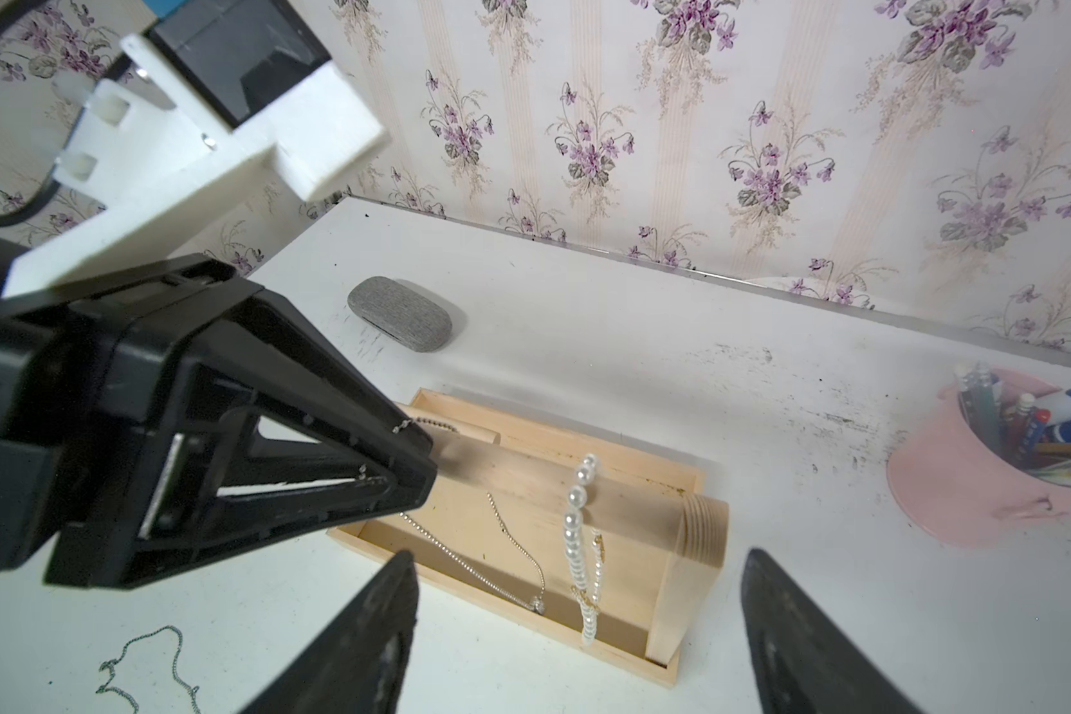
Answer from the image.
(1) So how far away from us is the grey case in this picture?
A) 33.5 centimetres
B) 55.2 centimetres
C) 90.9 centimetres
D) 149.6 centimetres
Solution: B)
(2) Does the grey case measure less than 4.2 centimetres from side to side?
A) Yes
B) No
Solution: B)
(3) Need depth of the jewelry display stand from the camera.
A) 18.0 centimetres
B) 29.8 centimetres
C) 10.9 centimetres
Solution: A)
